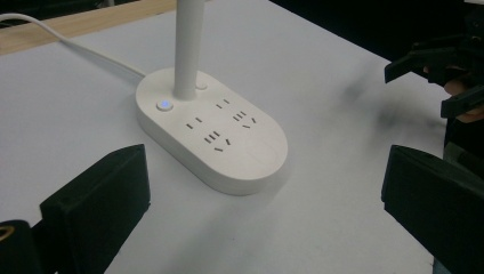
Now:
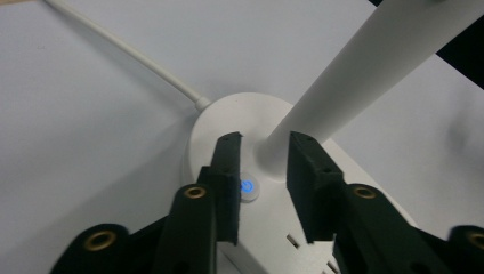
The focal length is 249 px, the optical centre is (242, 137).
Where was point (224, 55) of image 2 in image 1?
[168, 57]
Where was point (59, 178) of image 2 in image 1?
[74, 116]
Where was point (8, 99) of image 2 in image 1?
[47, 87]
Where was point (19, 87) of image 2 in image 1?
[51, 81]
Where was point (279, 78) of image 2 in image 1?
[206, 65]
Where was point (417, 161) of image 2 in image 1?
[311, 104]
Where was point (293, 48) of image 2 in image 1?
[220, 48]
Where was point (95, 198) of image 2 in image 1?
[92, 123]
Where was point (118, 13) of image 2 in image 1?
[101, 42]
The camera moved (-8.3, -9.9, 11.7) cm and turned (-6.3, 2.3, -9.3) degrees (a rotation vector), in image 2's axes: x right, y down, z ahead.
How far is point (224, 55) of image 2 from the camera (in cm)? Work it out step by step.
Same point in image 1: (168, 57)
Lens distortion: small
Corrected for the turn = (168, 57) rotated by (6.3, -2.3, 9.3) degrees = (170, 12)
Parallax in x = 170 − 224 = -54 px
Pixels from centre = 170 − 242 = -72 px
Depth = (focal length × move right − pixels from centre × move ahead) ÷ parallax = (249 × (-8.3) − (-72) × 11.7) ÷ (-54) = (-2066.7 − (-842.4)) ÷ (-54) = -1224.3 ÷ (-54) = 22.7 cm
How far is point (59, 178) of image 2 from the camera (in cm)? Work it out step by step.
Same point in image 1: (74, 116)
Lens distortion: small
Corrected for the turn = (74, 116) rotated by (6.3, -2.3, 9.3) degrees = (63, 58)
Parallax in y = 58 − 178 = -120 px
Pixels from centre = 58 − 137 = -79 px
Depth = (focal length × move down − pixels from centre × move ahead) ÷ parallax = (249 × (-9.9) − (-79) × 11.7) ÷ (-120) = (-2465.1 − (-924.3)) ÷ (-120) = -1540.8 ÷ (-120) = 12.8 cm
